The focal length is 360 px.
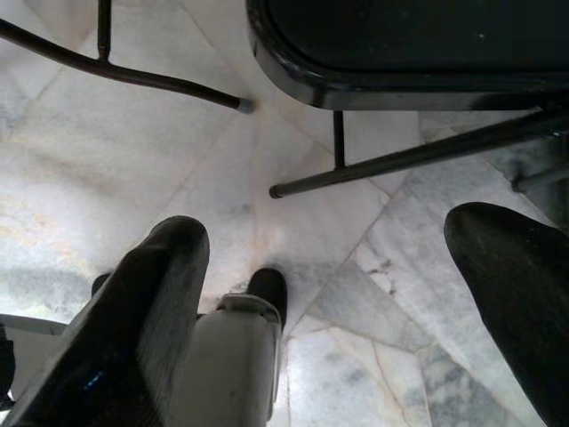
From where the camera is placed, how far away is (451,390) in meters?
0.615

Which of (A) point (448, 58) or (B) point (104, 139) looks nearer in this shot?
(A) point (448, 58)

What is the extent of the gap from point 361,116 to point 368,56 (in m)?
0.430

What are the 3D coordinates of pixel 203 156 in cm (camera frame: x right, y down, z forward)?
(-14.7, -9.7, 64.0)

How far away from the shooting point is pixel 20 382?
1.242 feet

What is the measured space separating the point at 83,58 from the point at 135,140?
173 mm

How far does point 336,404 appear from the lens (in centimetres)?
61.8

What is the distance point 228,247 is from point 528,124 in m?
0.479

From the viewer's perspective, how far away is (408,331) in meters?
0.620

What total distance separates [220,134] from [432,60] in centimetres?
47.1

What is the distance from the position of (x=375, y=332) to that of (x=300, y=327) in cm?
13.1

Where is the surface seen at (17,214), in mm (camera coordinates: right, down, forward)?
(-486, 7, 647)

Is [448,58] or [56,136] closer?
[448,58]

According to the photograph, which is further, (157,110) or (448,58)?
(157,110)

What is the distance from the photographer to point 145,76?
1.733 ft

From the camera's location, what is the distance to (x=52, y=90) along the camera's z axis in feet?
2.152

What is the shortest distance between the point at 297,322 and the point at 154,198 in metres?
0.333

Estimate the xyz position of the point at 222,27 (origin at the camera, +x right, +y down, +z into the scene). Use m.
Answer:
(-0.115, -0.334, 0.650)

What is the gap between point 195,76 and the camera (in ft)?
2.122

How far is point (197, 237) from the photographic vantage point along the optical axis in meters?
0.096

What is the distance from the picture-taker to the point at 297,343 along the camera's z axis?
2.045 ft
